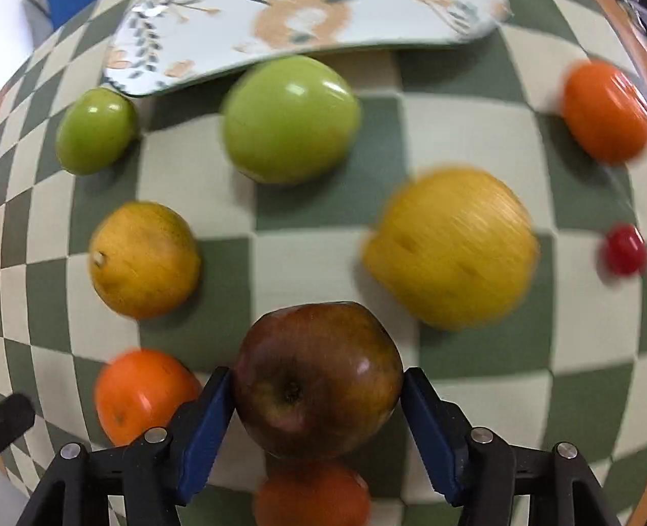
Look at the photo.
**Question:** Give the 3D distance separating the spot at (283,189) and the spot at (536,438).
**Answer:** 19.6 cm.

**Question:** In the actual world, the spot at (222,163) is how far from the spot at (101,149)?
**Answer:** 8.1 cm.

**Question:** Depth to the spot at (101,149), please.
**Answer:** 14.6 cm.

**Question:** Of the two, the spot at (222,163) and the spot at (327,131), which is closest to the camera?
**Answer:** The spot at (327,131).

**Question:** Which is farther away in this picture, the spot at (178,58) or the spot at (190,251)?
**Answer:** The spot at (178,58).

**Question:** What's the distance from my viewpoint to the spot at (536,438)?
**Answer:** 12.5 cm.

**Question:** What's the camera's distance to the spot at (283,189)?
**Answer:** 15.4 cm.

